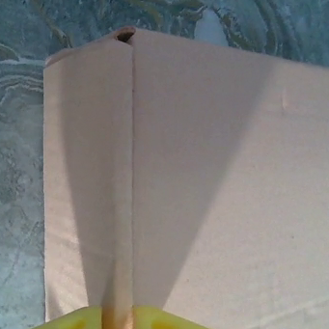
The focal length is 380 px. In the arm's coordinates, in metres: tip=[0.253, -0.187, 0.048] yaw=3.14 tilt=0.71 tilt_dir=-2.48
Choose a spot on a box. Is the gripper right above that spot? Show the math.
Box: at (250, 195)
Spot straight below the gripper: (65, 297)
Offset right in the image ~ 0.045 m
Offset up in the image ~ 0.031 m
Image right, in the arm's axes = (cos(yaw), sin(yaw)) = (cos(3.14), sin(3.14)) = (-1.000, 0.002)
Image up, in the arm's axes = (-sin(yaw), cos(yaw)) = (-0.002, -1.000)
Move = offset right * image right + offset up * image up = 0.045 * (-1.000, 0.002) + 0.031 * (-0.002, -1.000) = (-0.045, -0.031) m
Target = tip + move = (0.253, -0.187) + (-0.045, -0.031) = (0.208, -0.218) m
Distance to move = sqrt((-0.045)**2 + (-0.031)**2) = 0.055 m
Lined up (within 0.02 m)? 0.055 >= 0.02, so no
